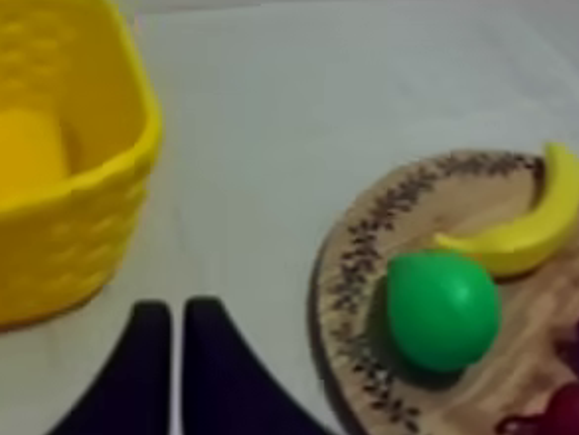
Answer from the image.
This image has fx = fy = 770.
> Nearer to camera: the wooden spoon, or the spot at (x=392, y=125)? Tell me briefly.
I can't spot any wooden spoon.
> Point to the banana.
(x=530, y=216)
